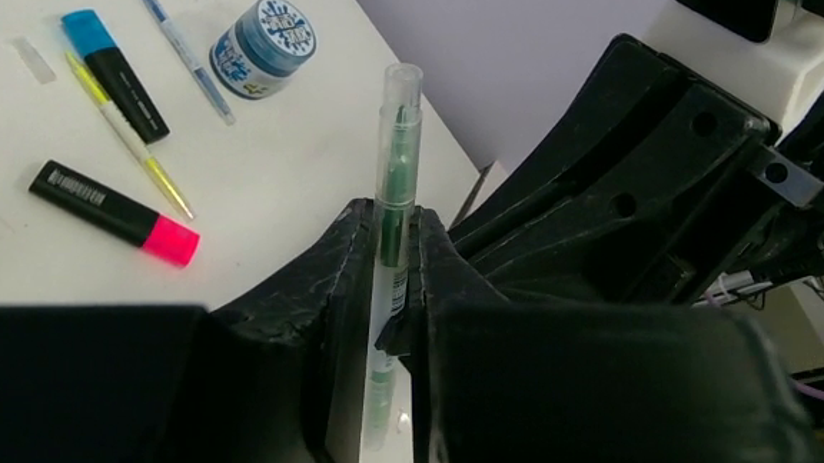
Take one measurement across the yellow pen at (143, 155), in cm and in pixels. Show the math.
True size ≈ 14.4 cm
Edge pixels: (66, 52), (191, 219)
Apparent size = √((191 - 66)² + (219 - 52)²) = 209 px
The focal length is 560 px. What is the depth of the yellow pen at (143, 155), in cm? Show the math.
Distance from the camera = focal length × true size / apparent size = 560 × 14.4 / 209 = 38.6 cm
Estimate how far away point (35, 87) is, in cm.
36.2
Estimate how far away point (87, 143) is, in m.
0.372
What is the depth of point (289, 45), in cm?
47.1
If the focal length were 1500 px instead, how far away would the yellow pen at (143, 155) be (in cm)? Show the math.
Distance from the camera = focal length × true size / apparent size = 1500 × 14.4 / 209 = 103.3 cm
